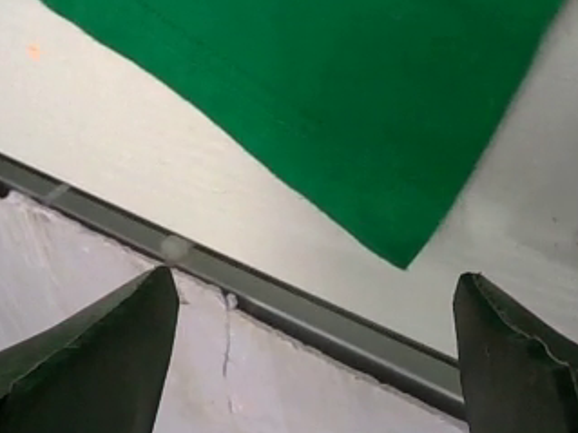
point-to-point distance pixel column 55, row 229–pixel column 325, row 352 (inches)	5
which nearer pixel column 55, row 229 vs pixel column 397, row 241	pixel column 397, row 241
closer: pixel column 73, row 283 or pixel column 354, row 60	pixel column 354, row 60
